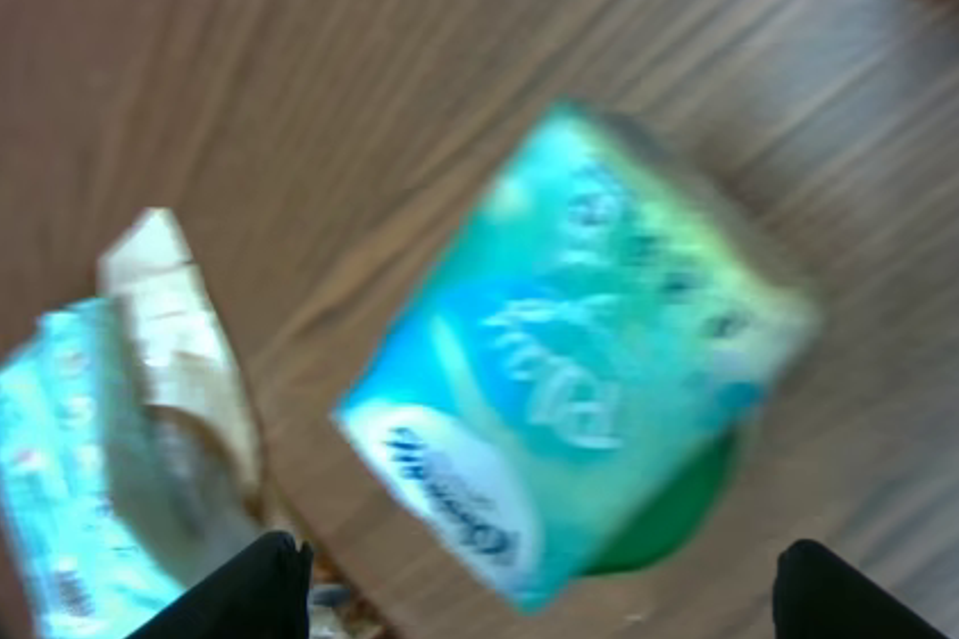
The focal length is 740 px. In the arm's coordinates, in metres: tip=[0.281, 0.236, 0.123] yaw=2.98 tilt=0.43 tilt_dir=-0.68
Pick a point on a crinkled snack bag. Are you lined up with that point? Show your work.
Crinkled snack bag: pixel (610, 317)
Going straight down, the gripper lands at: (612, 501)
Error right in the image ≈ -0.002 m
Error up in the image ≈ 0.029 m
Image right, in the arm's axes = (cos(yaw), sin(yaw)) = (cos(2.98), sin(2.98)) = (-0.987, 0.161)
Image up, in the arm's axes = (-sin(yaw), cos(yaw)) = (-0.161, -0.987)
Move = error right × image right + error up × image up = -0.002 × (-0.987, 0.161) + 0.029 × (-0.161, -0.987) = (-0.003, -0.029) m
Goal = tip + move = (0.281, 0.236) + (-0.003, -0.029) = (0.278, 0.207) m
Length of the move = √((-0.003)² + (-0.029)²) = 0.029 m
Lined up (within 0.02 m)? 0.029 ≥ 0.02, so no
